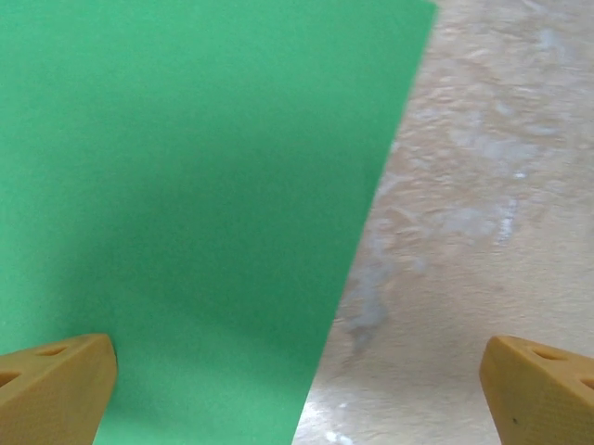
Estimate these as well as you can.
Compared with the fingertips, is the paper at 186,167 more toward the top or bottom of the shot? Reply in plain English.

The paper at 186,167 is closer to the top edge than the fingertips.

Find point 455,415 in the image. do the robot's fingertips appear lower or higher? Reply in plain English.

The robot's fingertips are higher in the image.

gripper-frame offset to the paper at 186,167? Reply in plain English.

Go 28 mm to the left, 44 mm up and 17 mm forward.

